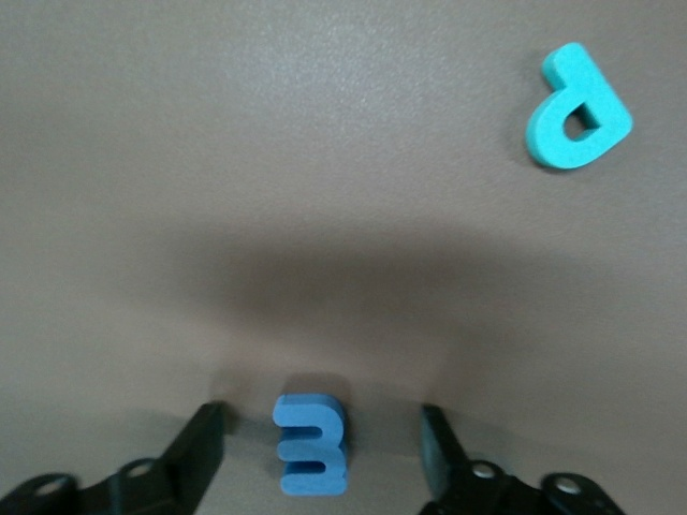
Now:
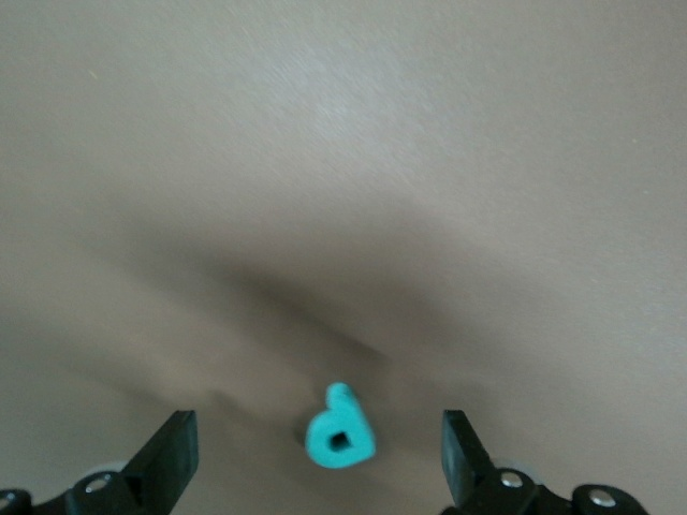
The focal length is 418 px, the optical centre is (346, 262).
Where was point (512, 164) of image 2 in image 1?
out of view
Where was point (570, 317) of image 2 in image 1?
out of view
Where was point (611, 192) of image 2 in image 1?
out of view
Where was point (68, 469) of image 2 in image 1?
[216, 281]
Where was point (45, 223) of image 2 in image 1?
out of view
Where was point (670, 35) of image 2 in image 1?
out of view
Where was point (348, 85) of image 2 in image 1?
out of view
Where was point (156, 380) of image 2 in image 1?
[301, 119]
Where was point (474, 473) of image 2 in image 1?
on the gripper
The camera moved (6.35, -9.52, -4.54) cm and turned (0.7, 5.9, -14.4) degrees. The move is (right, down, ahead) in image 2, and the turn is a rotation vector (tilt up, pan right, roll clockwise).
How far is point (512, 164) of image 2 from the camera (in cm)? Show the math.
Match in image 1: out of view, so can't triangulate
Depth ≈ 15.5 cm
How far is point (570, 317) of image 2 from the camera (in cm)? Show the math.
Match in image 1: out of view, so can't triangulate
Depth ≈ 16.6 cm
